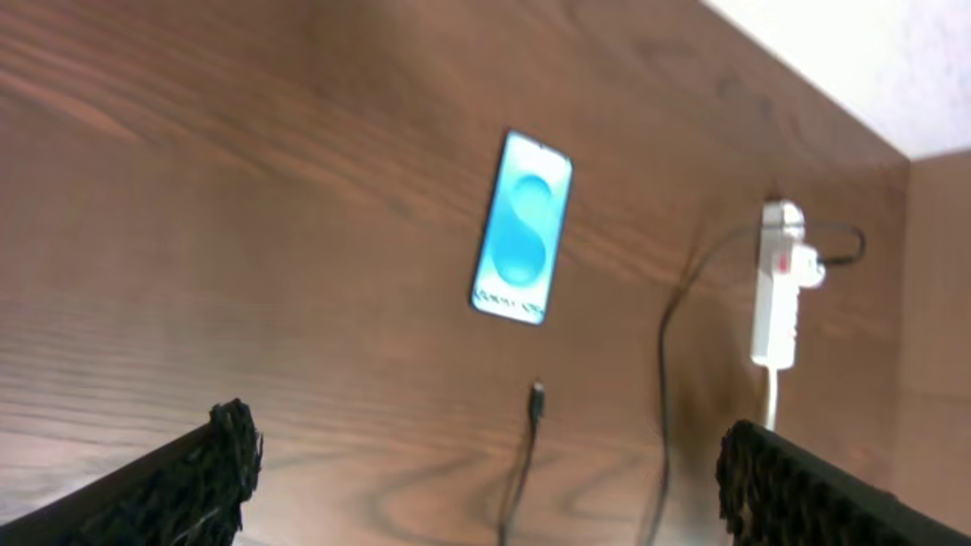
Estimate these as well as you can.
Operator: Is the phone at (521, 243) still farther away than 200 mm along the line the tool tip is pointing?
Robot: yes
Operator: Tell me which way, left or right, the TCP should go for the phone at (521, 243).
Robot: Hmm, right.
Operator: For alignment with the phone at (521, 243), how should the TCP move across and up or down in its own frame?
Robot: Move 28 mm to the right and 92 mm down.
